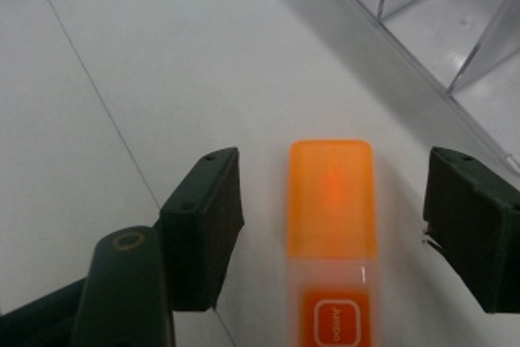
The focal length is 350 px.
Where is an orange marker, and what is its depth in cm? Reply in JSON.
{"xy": [332, 239], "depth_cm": 9.9}
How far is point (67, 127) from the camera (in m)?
0.139
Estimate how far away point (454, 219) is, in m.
0.082
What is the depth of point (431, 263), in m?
0.112
